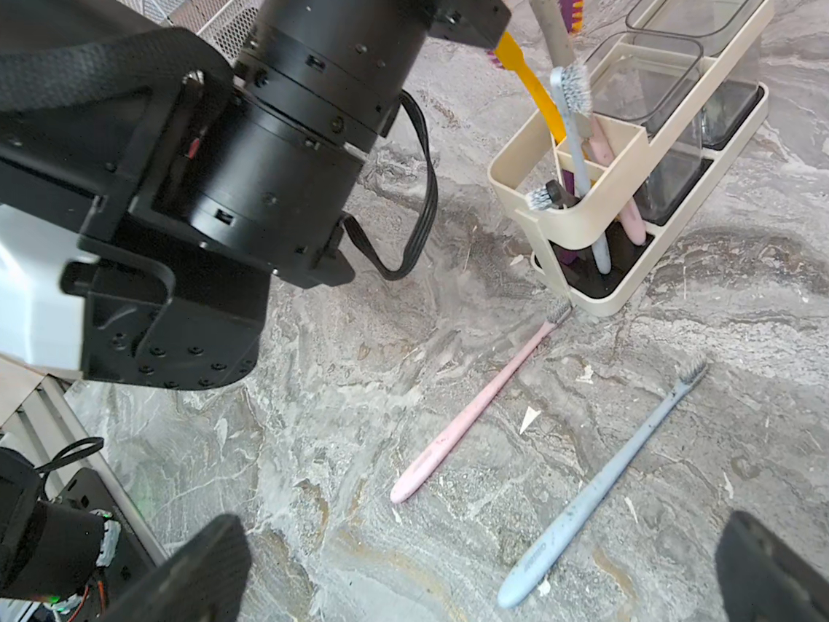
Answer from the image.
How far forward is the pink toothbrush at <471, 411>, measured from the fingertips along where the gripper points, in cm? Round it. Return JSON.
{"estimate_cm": 21}
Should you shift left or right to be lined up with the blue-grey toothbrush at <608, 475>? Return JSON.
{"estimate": "right"}
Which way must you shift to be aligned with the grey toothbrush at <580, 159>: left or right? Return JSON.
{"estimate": "right"}
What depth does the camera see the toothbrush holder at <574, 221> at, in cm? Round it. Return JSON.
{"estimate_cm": 29}
